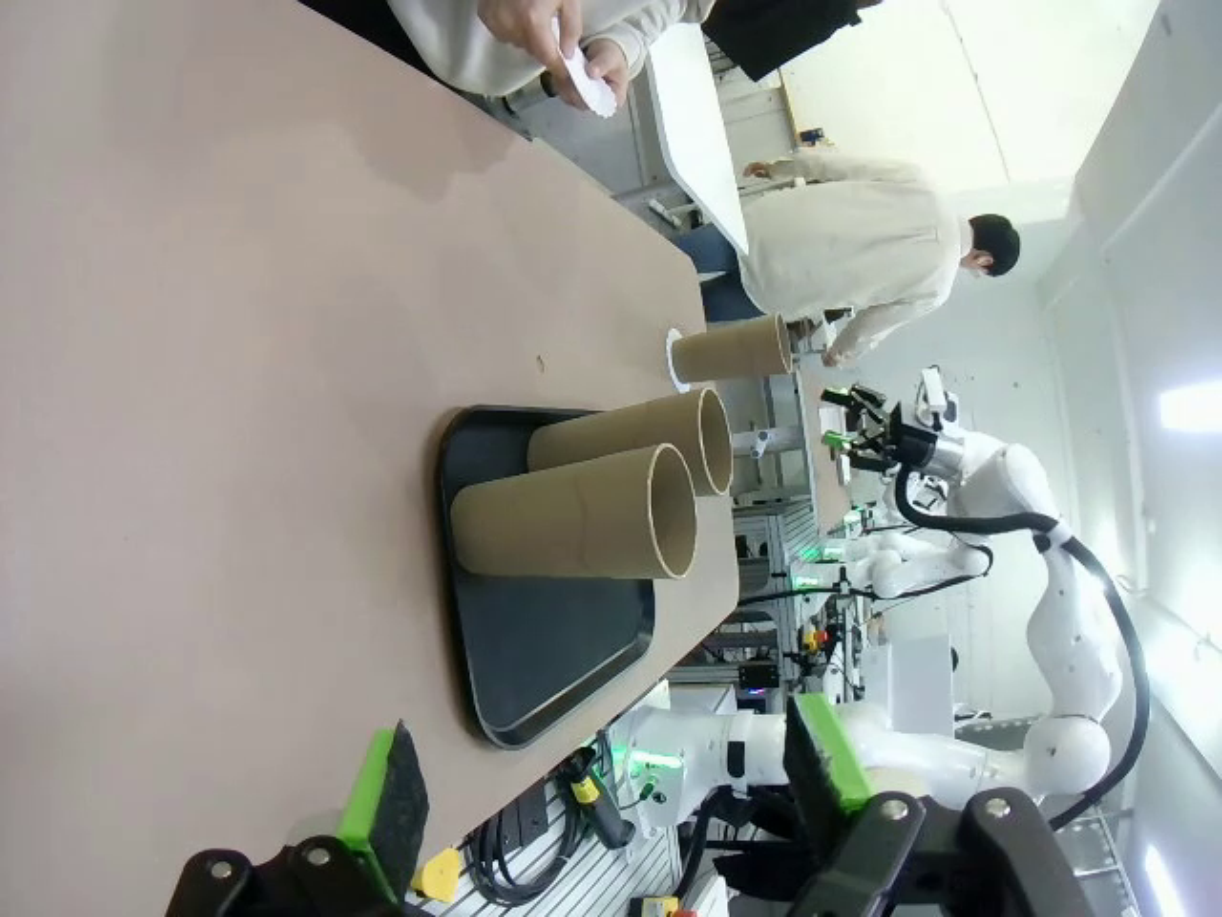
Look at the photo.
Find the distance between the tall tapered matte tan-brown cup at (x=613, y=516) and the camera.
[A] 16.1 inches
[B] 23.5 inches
A
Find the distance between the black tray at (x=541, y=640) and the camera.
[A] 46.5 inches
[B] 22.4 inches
B
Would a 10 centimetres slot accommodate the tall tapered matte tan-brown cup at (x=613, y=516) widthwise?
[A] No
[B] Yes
B
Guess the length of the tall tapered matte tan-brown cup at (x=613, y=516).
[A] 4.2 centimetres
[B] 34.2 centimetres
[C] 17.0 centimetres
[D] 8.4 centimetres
C
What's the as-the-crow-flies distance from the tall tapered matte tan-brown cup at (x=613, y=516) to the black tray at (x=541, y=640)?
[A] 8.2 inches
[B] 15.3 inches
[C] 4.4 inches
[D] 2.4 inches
A
